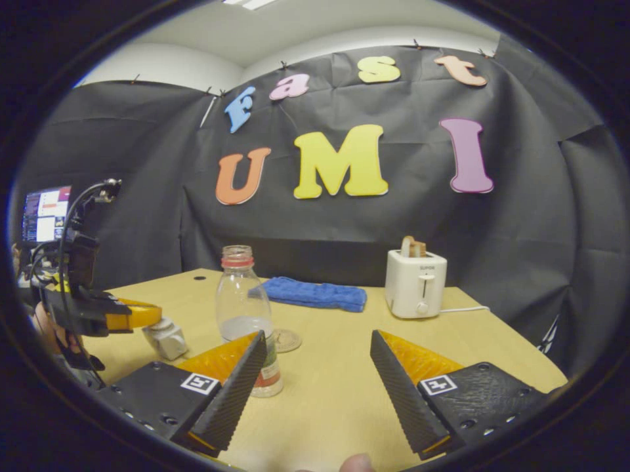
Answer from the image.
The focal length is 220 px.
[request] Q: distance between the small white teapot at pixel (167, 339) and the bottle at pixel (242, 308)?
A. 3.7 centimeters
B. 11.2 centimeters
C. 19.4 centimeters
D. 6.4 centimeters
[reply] C. 19.4 centimeters
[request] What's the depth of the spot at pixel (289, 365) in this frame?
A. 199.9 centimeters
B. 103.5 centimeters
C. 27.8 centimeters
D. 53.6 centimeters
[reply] C. 27.8 centimeters
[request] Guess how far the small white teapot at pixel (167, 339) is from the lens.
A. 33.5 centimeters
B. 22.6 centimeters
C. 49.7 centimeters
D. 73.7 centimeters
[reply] B. 22.6 centimeters
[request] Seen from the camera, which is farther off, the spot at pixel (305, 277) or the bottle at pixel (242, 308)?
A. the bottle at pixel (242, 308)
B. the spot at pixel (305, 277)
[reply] B. the spot at pixel (305, 277)
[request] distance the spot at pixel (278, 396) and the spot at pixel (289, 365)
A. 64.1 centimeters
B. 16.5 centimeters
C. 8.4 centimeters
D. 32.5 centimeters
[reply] C. 8.4 centimeters
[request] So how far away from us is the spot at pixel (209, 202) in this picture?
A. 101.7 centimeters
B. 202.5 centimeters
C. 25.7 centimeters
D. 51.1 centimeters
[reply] A. 101.7 centimeters
